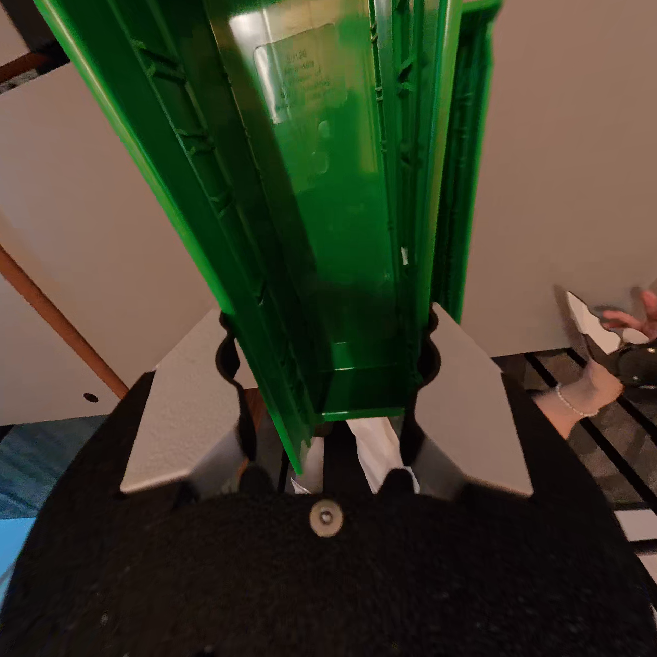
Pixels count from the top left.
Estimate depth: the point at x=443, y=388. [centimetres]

8.2 cm

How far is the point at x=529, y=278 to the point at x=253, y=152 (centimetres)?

47.4 cm

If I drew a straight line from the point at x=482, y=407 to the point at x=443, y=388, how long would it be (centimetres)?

1.1 cm

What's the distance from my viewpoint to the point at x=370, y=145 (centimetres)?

15.1 cm

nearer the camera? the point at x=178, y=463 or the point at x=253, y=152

the point at x=178, y=463

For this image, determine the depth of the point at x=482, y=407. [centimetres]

7.6 cm

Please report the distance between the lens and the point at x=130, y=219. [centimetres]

44.8 cm

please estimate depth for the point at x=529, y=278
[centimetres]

45.0 cm

